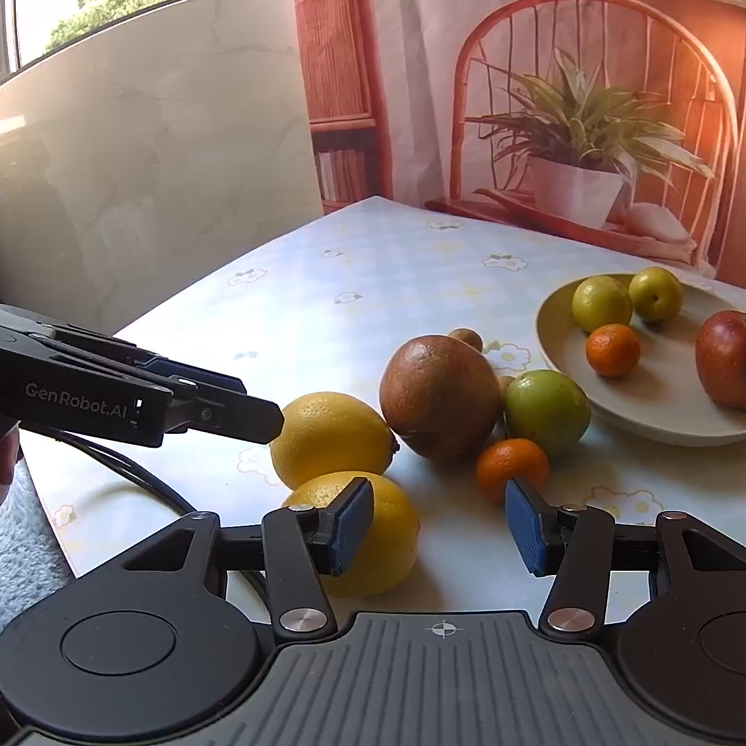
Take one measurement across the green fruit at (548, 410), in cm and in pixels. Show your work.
Actual size ≈ 4.8 cm
Edge pixels: (505, 387), (585, 431)
Size in the image = √((585 - 505)² + (431 - 387)²) = 91 px
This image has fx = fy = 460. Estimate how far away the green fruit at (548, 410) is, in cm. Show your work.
Depth = focal length · actual size / size in the image = 460 · 4.8 / 91 = 24.3 cm
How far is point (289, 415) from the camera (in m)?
0.21
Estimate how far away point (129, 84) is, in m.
0.67
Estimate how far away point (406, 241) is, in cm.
50.8
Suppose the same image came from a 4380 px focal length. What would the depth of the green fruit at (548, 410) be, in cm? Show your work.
Depth = focal length · actual size / size in the image = 4380 · 4.8 / 91 = 231.0 cm
